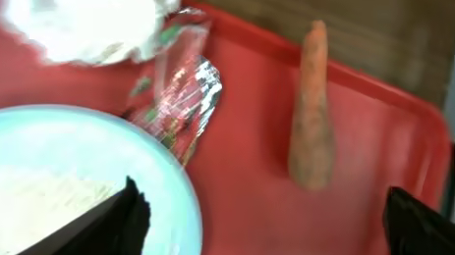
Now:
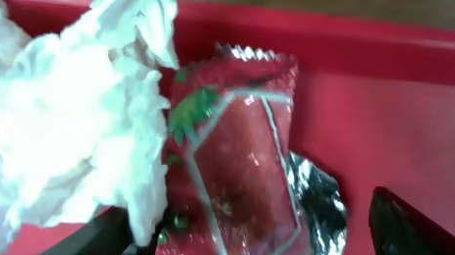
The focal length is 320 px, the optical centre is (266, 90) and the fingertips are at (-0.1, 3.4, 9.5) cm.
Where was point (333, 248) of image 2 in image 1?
[209, 107]
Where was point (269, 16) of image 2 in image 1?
[209, 7]
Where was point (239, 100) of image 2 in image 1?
[187, 29]
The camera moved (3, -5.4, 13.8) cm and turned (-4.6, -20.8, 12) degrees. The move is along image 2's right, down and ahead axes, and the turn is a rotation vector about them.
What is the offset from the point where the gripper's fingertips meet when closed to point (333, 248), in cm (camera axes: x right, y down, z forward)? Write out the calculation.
Same point in image 1: (209, 107)
Lens distortion: small
Corrected for the turn = (209, 107) rotated by (4.6, 20.8, -12) degrees = (328, 80)
Shift in y = 80 - 248 = -168 px
Pixels from centre = 80 - 90 = -10 px
Depth = (focal length * move down - pixels from centre * move ahead) / shift = (320 * (-5.4) - (-10) * 13.8) / (-168) = (-1728 - (-138)) / (-168) = -1590 / (-168) = 9.5 cm
Right of the camera = (x - centre x) * depth / focal length = (333 - 266) * 9.5 / 320 = 2.0 cm
Down from the camera = (y - centre y) * depth / focal length = (248 - 90) * 9.5 / 320 = 4.7 cm
From the fingertips = (right, down, depth) - fingertips = (2.0, 4.7, 9.5) - (-0.1, 3.4, 9.5) = (2.1, 1.3, 0.0) cm
Between the fingers? maybe
